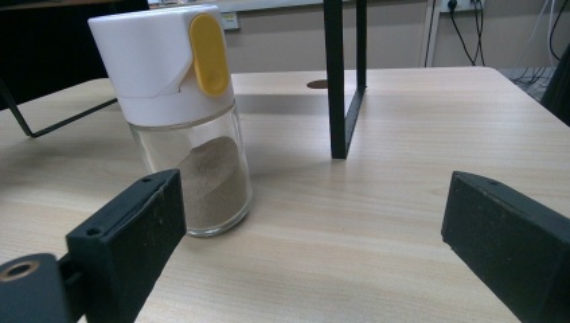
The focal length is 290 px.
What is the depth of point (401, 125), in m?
0.354
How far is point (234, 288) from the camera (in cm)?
17.6
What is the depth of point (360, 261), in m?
0.185
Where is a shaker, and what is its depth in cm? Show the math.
Location: (184, 121)
Endpoints: (132, 130), (235, 111)
Span in pixels = √((235 − 132)² + (130 − 111)²) = 105 px
Actual span ≈ 6.6 cm
Distance from the camera = focal length × actual span ÷ span in pixels = 290 × 6.6 ÷ 105 = 18.2 cm
